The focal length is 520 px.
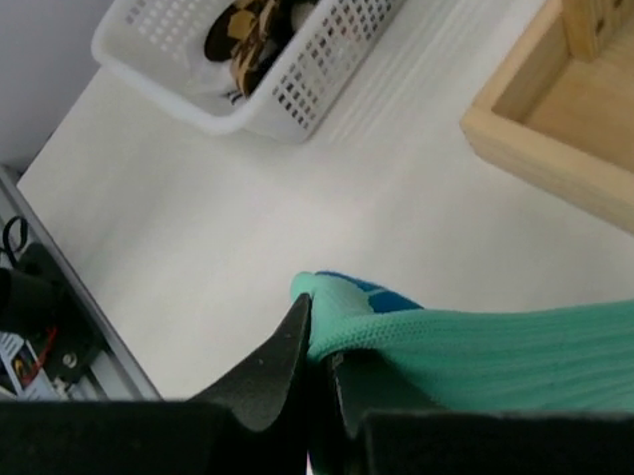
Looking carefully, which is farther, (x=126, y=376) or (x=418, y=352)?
(x=126, y=376)

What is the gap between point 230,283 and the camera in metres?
0.460

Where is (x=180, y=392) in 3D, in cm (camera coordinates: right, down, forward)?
(-11.5, 13.2, 44.7)

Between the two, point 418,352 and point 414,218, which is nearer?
point 418,352

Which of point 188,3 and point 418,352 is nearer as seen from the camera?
point 418,352

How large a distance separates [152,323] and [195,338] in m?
0.058

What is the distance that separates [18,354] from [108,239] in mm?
163

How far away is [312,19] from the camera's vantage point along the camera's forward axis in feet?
1.190

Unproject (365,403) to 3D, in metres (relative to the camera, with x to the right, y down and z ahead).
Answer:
(0.007, 0.024, 0.076)

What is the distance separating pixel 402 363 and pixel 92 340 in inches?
18.84

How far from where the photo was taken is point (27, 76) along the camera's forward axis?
722mm

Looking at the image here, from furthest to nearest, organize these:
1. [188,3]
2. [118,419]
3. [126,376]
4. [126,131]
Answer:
[126,131] > [188,3] > [126,376] > [118,419]

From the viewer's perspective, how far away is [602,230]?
0.320 m

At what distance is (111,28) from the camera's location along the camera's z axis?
1.685 feet

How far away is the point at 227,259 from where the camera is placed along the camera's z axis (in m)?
0.470

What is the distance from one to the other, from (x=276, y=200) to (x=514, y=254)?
21.0 centimetres

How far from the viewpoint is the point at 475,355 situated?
10.8 centimetres

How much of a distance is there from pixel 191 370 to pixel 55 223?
0.992ft

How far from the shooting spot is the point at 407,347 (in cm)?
10.1

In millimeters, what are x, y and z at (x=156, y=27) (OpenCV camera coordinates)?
(-164, -216, 537)

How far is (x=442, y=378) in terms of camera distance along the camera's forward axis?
10.6cm

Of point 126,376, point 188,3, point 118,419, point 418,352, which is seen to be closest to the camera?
point 118,419

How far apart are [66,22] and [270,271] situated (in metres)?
0.523
